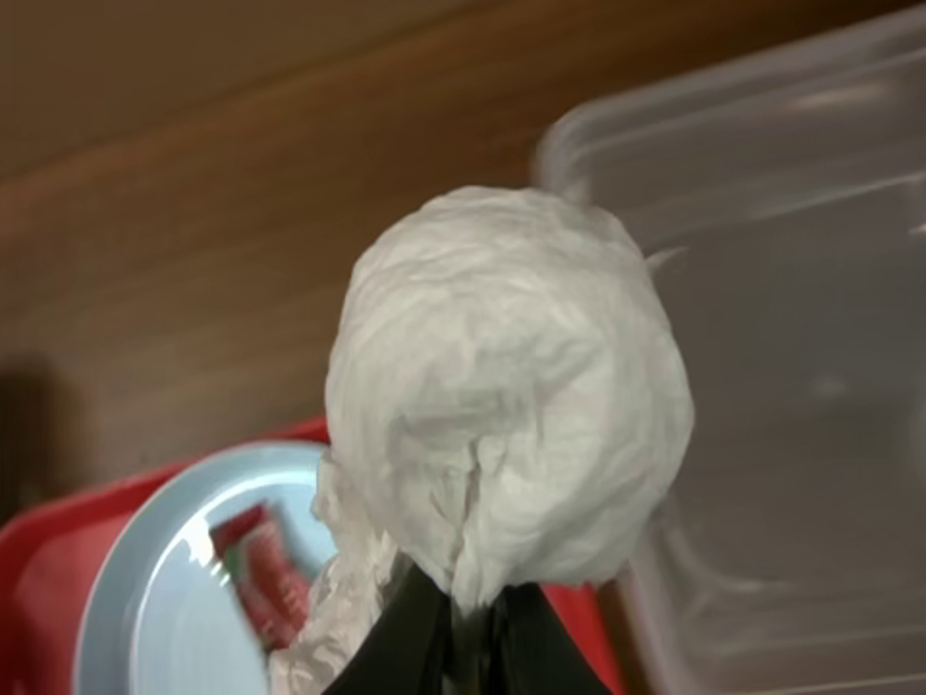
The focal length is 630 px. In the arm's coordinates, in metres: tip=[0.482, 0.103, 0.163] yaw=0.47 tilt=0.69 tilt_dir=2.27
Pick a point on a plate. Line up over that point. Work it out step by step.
Plate: at (168, 643)
Where the gripper would land: (545, 527)
Offset right in the picture: about -0.167 m
Offset up in the picture: about -0.052 m
Picture right, in the arm's axes = (cos(yaw), sin(yaw)) = (cos(0.47), sin(0.47)) = (0.892, 0.453)
Picture up, in the arm's axes = (-sin(yaw), cos(yaw)) = (-0.453, 0.892)
Move = offset right * picture right + offset up * picture up = -0.167 * (0.892, 0.453) + (-0.052) * (-0.453, 0.892) = (-0.125, -0.122) m
New position = tip + move = (0.482, 0.103) + (-0.125, -0.122) = (0.357, -0.019) m
Length of the move = sqrt((-0.125)^2 + (-0.122)^2) = 0.175 m
Lined up before the move (within 0.02 m)? 0.175 >= 0.02, so no
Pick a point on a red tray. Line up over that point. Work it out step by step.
Red tray: at (35, 576)
Where the gripper would land: (545, 527)
Offset right in the picture: about -0.246 m
Offset up in the picture: about -0.028 m
Picture right, in the arm's axes = (cos(yaw), sin(yaw)) = (cos(0.47), sin(0.47)) = (0.892, 0.453)
Picture up, in the arm's axes = (-sin(yaw), cos(yaw)) = (-0.453, 0.892)
Move = offset right * picture right + offset up * picture up = -0.246 * (0.892, 0.453) + (-0.028) * (-0.453, 0.892) = (-0.207, -0.136) m
New position = tip + move = (0.482, 0.103) + (-0.207, -0.136) = (0.275, -0.033) m
Length of the move = sqrt((-0.207)^2 + (-0.136)^2) = 0.248 m
Lined up before the move (within 0.02 m)? 0.248 >= 0.02, so no
